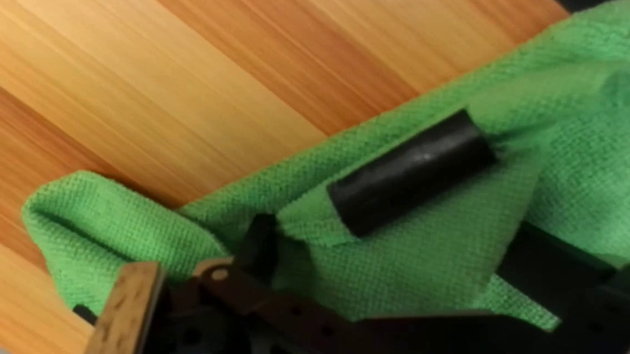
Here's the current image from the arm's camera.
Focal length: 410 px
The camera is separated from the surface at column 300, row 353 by 8.2 cm.
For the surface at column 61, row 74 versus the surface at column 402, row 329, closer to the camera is the surface at column 402, row 329.
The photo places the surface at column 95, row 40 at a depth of 15.3 cm.
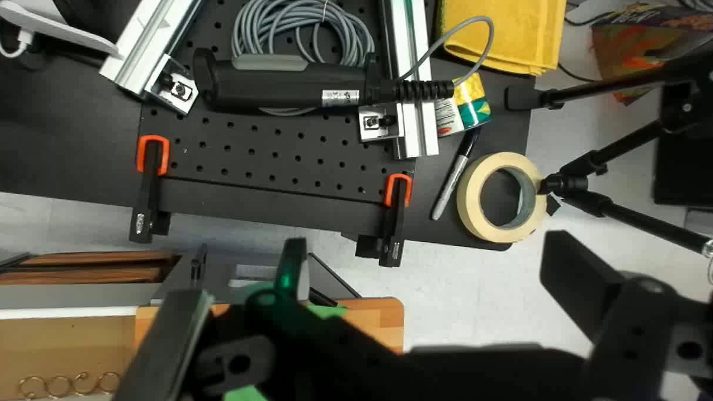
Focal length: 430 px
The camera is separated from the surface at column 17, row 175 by 43.5 cm.
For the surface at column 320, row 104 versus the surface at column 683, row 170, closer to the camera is the surface at column 320, row 104.
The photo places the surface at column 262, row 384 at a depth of 11.2 cm.
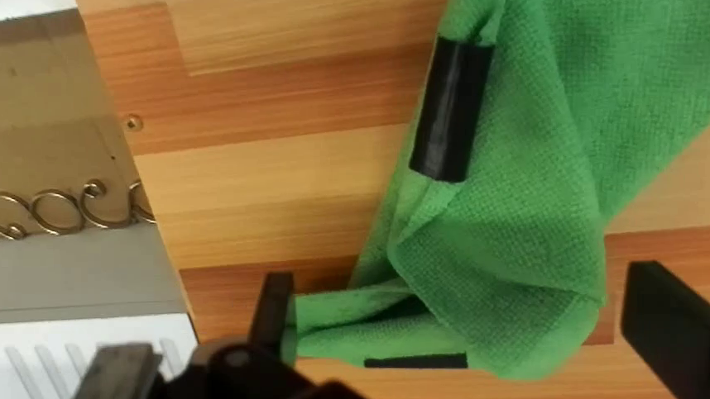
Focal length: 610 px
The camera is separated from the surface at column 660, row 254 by 23.2 cm.
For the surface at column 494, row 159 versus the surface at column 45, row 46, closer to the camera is the surface at column 494, row 159.
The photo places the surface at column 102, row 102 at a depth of 38.2 cm.
